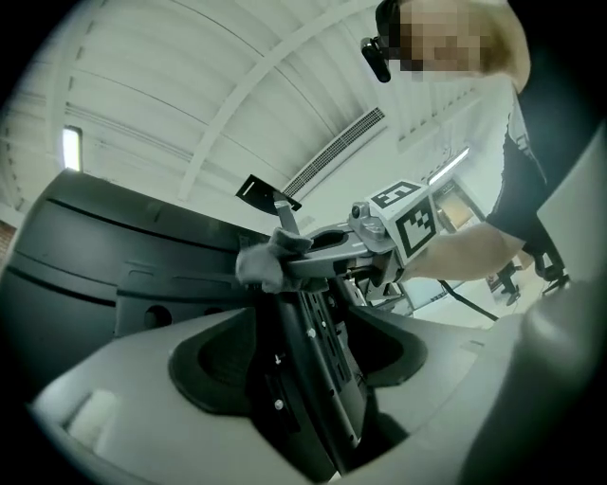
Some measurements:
Camera distance of the spot at (266, 239) in m?
=> Somewhere near 0.5 m.
Please tell me the depth of the spot at (370, 215) as seen from the camera. (Unit: m)
=> Close to 0.2 m.
Between the spot at (316, 120) and the spot at (408, 144), what's closest to the camera?
=> The spot at (316, 120) is closest.
depth from camera for the spot at (206, 192)
(Unit: m)
=> It's 1.5 m away.
Determine whether the spot at (321, 107) is positioned at a distance of less than 0.58 m from the camera. (yes/no)
=> No.
Tell me how far into the scene the spot at (385, 306) sits, measured from the camera. (Unit: m)
=> Its depth is about 3.2 m.
Work out how far the spot at (408, 144) is from the spot at (206, 192). (Unit: m)
=> Straight line: 2.8 m.
